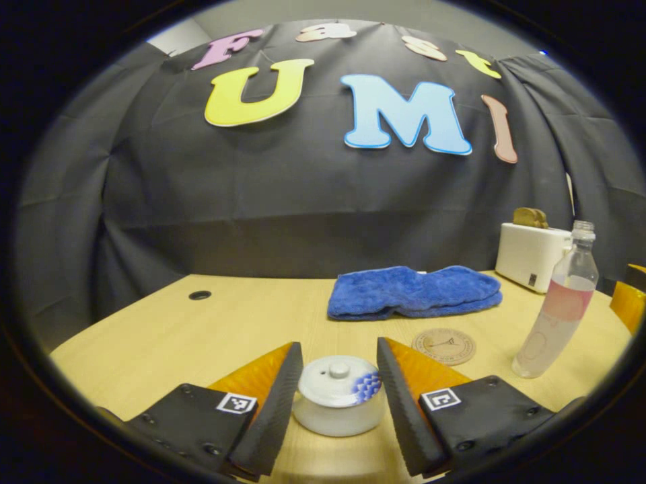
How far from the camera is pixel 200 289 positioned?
0.482 meters

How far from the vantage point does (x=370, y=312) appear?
335 mm

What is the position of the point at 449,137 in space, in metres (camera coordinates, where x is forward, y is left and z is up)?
(0.472, -0.358, 0.346)

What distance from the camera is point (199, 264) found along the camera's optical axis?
57.4cm

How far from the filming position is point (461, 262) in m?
0.544

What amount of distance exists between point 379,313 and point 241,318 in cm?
24.5

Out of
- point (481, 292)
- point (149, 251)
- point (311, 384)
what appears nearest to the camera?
point (311, 384)

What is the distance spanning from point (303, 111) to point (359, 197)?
0.318 meters

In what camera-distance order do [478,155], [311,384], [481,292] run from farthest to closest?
[478,155] > [481,292] > [311,384]

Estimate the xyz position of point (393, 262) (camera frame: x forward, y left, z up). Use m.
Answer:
(0.560, -0.191, -0.063)

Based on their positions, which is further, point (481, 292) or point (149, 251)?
point (149, 251)

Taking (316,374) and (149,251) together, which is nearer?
(316,374)

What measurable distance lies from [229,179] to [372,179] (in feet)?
1.221

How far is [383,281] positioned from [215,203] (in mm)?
477

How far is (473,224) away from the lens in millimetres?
517

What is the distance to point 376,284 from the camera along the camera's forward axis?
421mm

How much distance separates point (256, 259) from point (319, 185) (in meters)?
0.281

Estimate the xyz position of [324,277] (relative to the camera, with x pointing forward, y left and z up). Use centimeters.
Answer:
(57.4, -0.4, -10.8)

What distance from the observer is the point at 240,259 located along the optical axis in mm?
568

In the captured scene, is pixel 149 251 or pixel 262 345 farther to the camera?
pixel 149 251

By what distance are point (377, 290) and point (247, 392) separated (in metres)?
0.343

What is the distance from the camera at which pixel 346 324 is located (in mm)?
335

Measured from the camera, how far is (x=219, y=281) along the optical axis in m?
0.550
